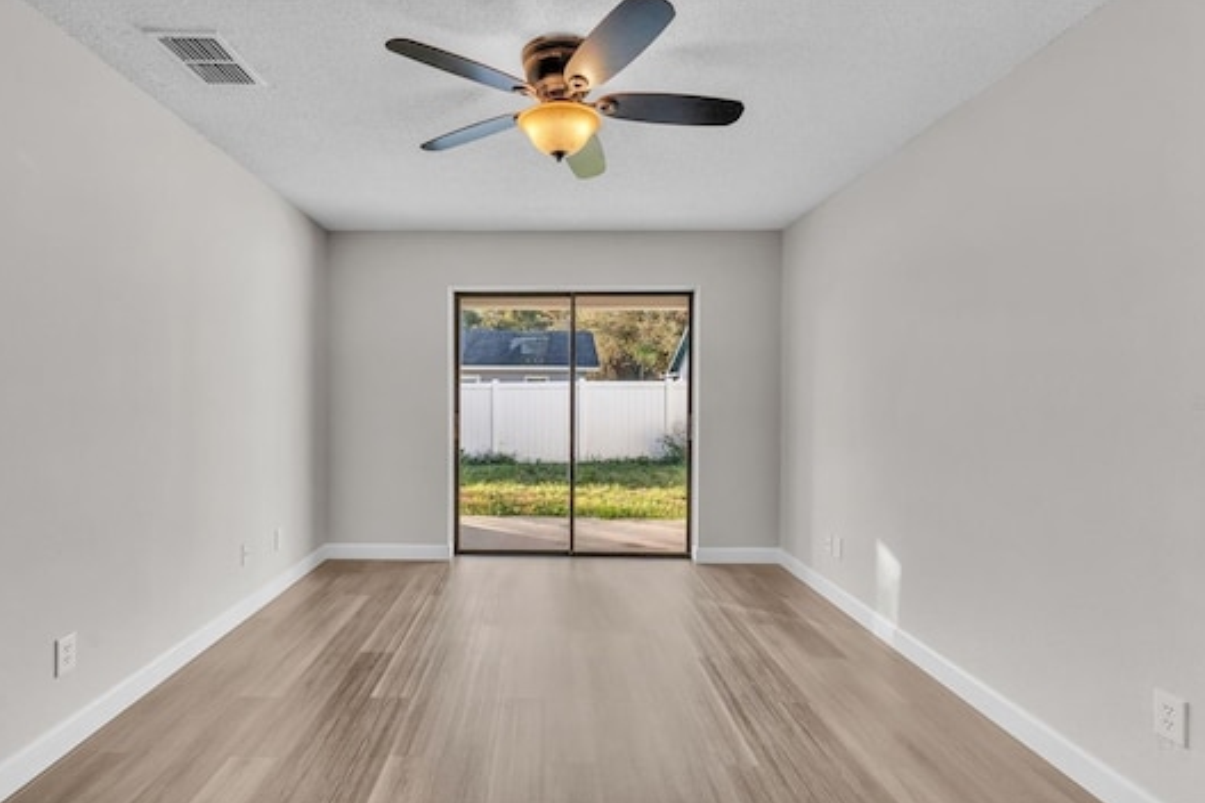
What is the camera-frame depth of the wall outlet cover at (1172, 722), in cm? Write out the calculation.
Opposite edges: (1171, 693), (1171, 743)
True span parallel to the image plane ~ 13.5 cm
Apparent span = 743 - 693 = 50 px
Focal length ~ 660 px
Depth = focal length * true span / apparent span = 660 * 13.5 / 50 = 178.2 cm
